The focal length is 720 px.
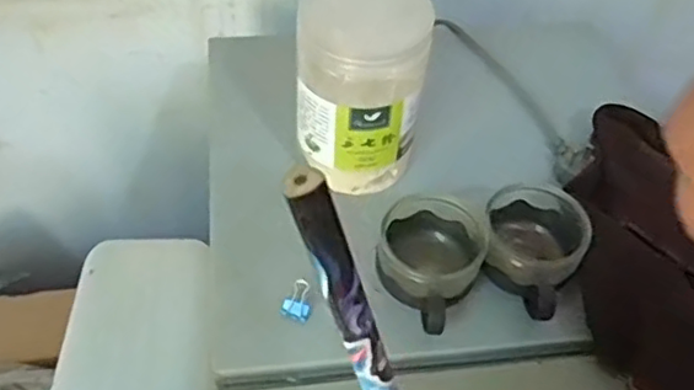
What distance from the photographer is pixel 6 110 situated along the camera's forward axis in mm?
889

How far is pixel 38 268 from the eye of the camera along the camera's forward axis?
1115 millimetres

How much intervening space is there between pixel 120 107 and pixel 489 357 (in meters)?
0.598

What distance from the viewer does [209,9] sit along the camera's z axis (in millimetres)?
803

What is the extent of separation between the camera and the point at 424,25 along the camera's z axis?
511 millimetres

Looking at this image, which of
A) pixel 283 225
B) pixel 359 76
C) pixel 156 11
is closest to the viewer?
pixel 359 76

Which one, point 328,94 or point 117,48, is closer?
point 328,94

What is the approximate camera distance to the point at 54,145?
948 millimetres

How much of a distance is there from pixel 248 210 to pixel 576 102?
13.08 inches

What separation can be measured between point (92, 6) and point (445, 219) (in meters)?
0.487

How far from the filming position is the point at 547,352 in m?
0.519

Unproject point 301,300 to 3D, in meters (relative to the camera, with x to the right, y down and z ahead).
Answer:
(-0.033, 0.076, 0.521)

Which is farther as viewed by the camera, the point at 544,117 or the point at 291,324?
the point at 544,117

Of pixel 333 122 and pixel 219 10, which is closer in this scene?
pixel 333 122

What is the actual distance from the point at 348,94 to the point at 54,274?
0.803 meters

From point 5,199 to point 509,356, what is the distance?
2.593 ft

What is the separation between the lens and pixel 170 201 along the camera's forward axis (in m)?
1.055

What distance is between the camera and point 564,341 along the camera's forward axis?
0.519 metres

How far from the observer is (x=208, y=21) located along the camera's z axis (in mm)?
815

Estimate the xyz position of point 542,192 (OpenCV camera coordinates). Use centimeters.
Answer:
(14.7, -0.2, 55.0)

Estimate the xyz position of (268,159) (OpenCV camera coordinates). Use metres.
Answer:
(-0.068, -0.031, 0.624)

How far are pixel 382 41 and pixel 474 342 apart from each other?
224mm

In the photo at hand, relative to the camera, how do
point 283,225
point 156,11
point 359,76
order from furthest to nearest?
point 156,11 > point 283,225 > point 359,76
